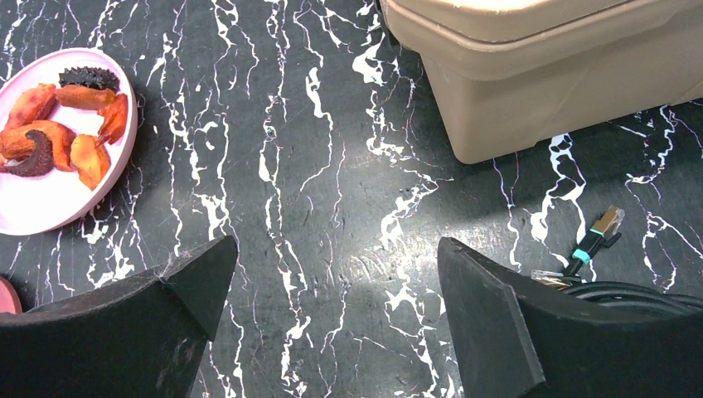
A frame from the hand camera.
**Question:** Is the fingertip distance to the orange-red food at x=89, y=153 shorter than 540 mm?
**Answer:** Yes

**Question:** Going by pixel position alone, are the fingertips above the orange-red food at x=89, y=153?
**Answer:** No.

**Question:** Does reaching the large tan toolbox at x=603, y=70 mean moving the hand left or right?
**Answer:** Right, that's it.

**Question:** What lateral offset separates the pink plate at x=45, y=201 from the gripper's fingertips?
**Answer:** My estimate is 30.2 cm to the left.

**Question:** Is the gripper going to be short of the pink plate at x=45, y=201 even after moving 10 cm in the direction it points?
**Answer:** Yes

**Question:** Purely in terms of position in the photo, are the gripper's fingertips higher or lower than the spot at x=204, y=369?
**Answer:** The gripper's fingertips are higher in the photo.

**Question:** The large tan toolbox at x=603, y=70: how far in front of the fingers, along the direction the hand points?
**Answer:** It's 7.5 cm.

